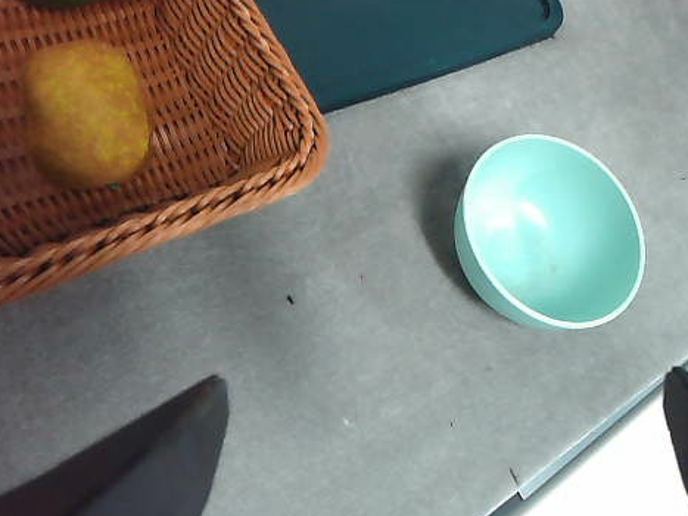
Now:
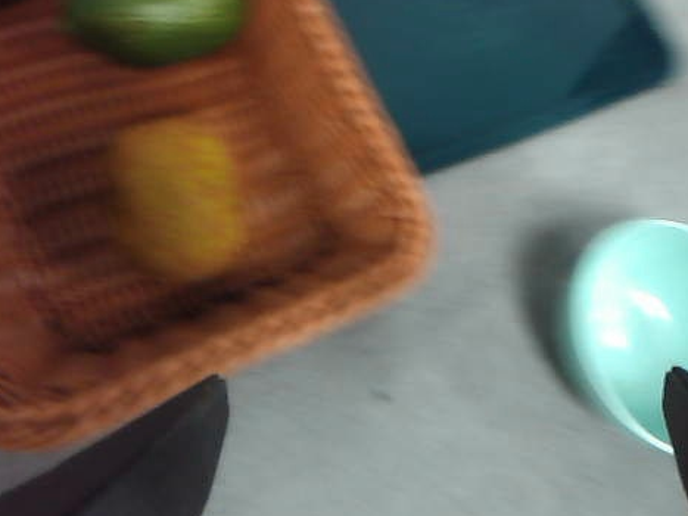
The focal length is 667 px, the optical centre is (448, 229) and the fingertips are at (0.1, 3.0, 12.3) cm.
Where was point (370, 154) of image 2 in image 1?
[271, 74]
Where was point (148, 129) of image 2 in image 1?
[60, 49]
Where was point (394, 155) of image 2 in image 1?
[293, 74]
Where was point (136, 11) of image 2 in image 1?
out of view
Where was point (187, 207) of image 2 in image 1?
[95, 113]
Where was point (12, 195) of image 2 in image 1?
out of view
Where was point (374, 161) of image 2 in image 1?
[275, 80]
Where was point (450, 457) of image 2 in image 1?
[354, 350]
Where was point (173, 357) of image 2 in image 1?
[80, 237]
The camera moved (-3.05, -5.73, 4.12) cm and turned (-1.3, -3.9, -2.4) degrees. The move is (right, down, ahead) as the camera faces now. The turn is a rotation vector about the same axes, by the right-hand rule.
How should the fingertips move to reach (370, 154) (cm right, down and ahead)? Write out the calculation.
Match in image 1: (271, 74)
Lens distortion: small
Without the rotation = (271, 74) rotated by (1.3, 3.9, 2.4) degrees = (325, 54)
Shift in y = 54 - 154 = -100 px
Pixels from centre = 54 - 229 = -175 px
Depth = (focal length * move down - pixels from centre * move ahead) / shift = (667 * (-5.73) - (-175) * 4.12) / (-100) = (-3821.91 - (-721)) / (-100) = -3100.91 / (-100) = 31.0 cm
Right of the camera = (x - centre x) * depth / focal length = (370 - 448) * 31.0 / 667 = -3.6 cm
Down from the camera = (y - centre y) * depth / focal length = (154 - 229) * 31.0 / 667 = -3.5 cm
From the fingertips = (right, down, depth) - fingertips = (-3.6, -3.5, 31.0) - (0.1, 3.0, 12.3) = (-3.7, -6.5, 18.7) cm
Between the fingers? no
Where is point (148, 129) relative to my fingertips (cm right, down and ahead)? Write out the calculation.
Match in image 1: (60, 49)
Lens distortion: small
Without the rotation = (60, 49) rotated by (1.3, 3.9, 2.4) degrees = (124, 25)
Shift in y = 25 - 129 = -104 px
Pixels from centre = 25 - 229 = -204 px
Depth = (focal length * move down - pixels from centre * move ahead) / shift = (667 * (-5.73) - (-204) * 4.12) / (-104) = (-3821.91 - (-840.48)) / (-104) = -2981.43 / (-104) = 28.7 cm
Right of the camera = (x - centre x) * depth / focal length = (148 - 448) * 28.7 / 667 = -12.9 cm
Down from the camera = (y - centre y) * depth / focal length = (129 - 229) * 28.7 / 667 = -4.3 cm
From the fingertips = (right, down, depth) - fingertips = (-12.9, -4.3, 28.7) - (0.1, 3.0, 12.3) = (-13.0, -7.3, 16.4) cm
Between the fingers? no
